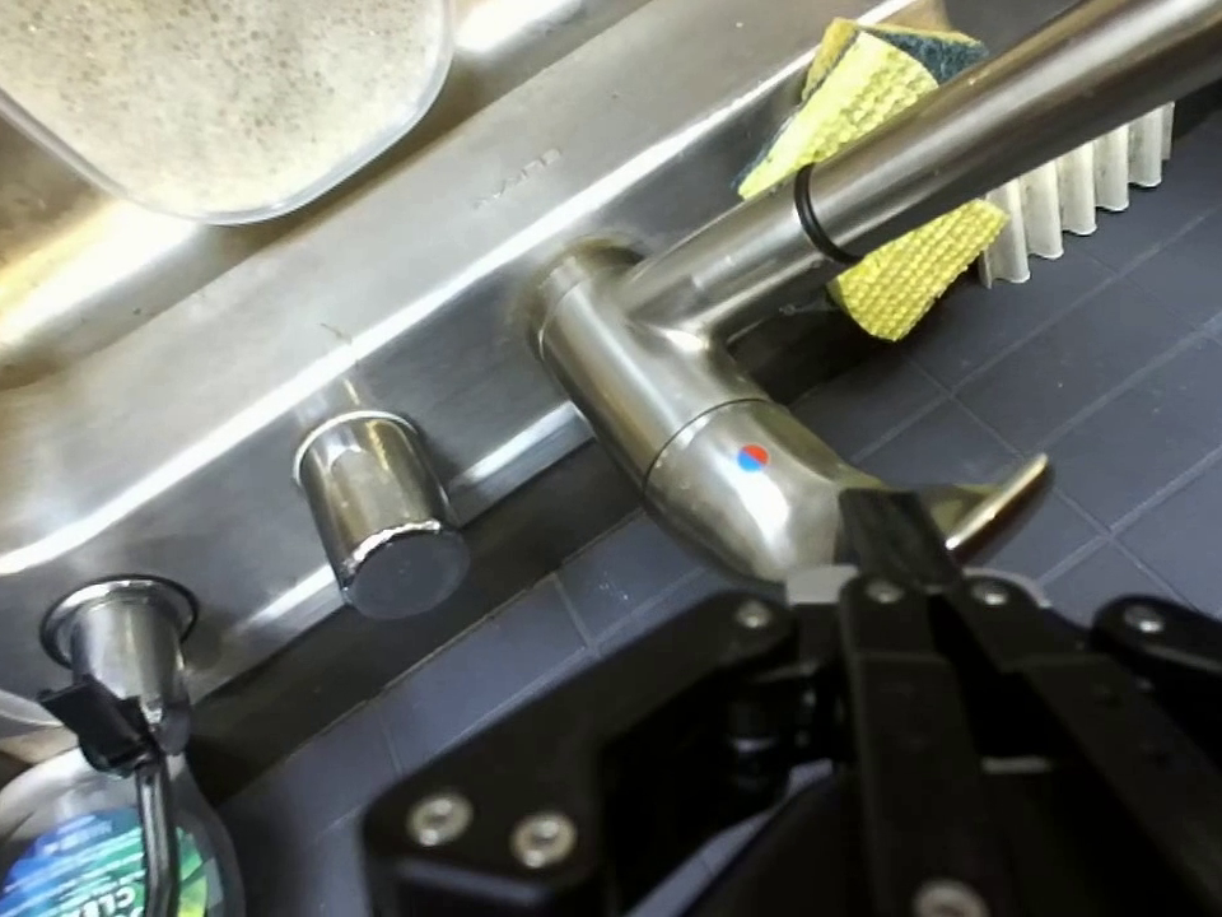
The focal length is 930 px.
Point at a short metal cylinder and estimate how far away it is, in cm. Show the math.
Pixel: (392, 543)
Endpoints: (321, 538), (442, 489)
Apparent size = sqrt((442 - 321)**2 + (538 - 489)**2) = 131 px
Real size ~ 4.1 cm
Distance = focal length * real size / apparent size = 930 * 4.1 / 131 = 29.1 cm
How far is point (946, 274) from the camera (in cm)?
37.7
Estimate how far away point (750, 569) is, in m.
0.257
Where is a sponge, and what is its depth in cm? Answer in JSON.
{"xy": [878, 65], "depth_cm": 30.2}
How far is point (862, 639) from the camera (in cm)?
11.5
